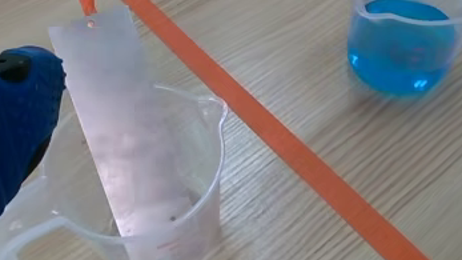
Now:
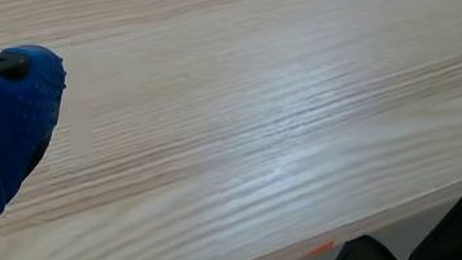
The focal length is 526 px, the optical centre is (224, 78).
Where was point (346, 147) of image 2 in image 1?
out of view
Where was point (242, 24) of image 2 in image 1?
out of view
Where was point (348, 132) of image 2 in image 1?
out of view
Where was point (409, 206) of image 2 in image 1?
out of view
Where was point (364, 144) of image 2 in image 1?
out of view
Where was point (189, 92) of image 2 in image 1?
out of view
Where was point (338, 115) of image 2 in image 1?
out of view
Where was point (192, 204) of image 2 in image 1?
out of view
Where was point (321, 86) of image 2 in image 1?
out of view
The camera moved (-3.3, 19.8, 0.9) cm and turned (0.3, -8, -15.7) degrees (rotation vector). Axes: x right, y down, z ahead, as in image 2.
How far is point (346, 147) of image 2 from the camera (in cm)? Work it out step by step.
Same point in image 1: out of view, so can't triangulate
Depth ≈ 20.7 cm
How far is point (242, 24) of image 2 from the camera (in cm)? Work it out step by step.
Same point in image 1: out of view, so can't triangulate
Depth ≈ 25.3 cm
